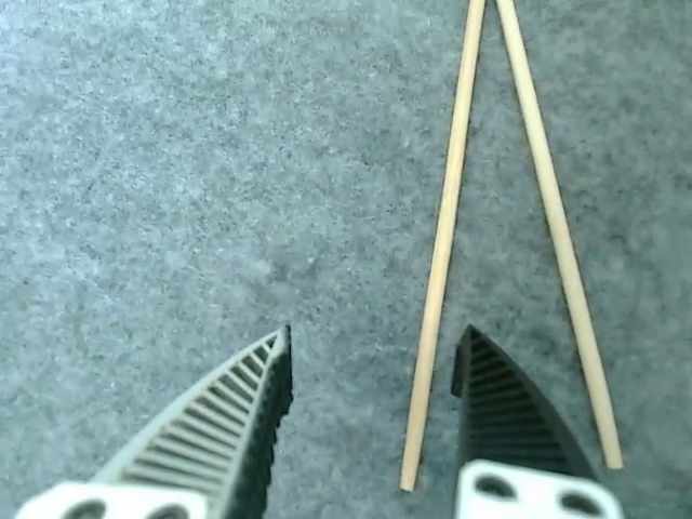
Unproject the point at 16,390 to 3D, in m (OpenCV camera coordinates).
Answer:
(-0.118, 0.049, 0.181)

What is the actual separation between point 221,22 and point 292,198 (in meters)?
0.07

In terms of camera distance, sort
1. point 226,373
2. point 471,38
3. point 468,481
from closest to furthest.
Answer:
point 468,481, point 226,373, point 471,38

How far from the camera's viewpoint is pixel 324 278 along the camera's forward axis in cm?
17.7

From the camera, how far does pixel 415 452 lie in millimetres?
174

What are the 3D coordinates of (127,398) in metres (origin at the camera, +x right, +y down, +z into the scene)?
(-0.077, 0.052, 0.180)

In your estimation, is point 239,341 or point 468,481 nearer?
point 468,481

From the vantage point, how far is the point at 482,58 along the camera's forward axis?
17.3 centimetres

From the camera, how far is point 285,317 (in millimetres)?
177

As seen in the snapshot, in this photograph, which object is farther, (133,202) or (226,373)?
(133,202)

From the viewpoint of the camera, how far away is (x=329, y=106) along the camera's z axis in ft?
0.58

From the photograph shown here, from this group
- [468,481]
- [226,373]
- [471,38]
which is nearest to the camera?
[468,481]

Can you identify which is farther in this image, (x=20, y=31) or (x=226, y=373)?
(x=20, y=31)

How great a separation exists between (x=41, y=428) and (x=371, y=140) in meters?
0.16

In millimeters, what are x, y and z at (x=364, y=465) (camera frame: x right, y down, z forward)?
(10, 75, 177)

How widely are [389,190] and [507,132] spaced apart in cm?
4.6

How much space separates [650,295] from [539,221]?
0.05 metres

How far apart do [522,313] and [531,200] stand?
40mm

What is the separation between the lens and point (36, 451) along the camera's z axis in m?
0.18

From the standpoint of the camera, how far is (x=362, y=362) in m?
0.18

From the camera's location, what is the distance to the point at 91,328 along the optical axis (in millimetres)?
180

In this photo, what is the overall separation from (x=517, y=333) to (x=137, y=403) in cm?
13.9

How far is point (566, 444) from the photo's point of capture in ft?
0.29
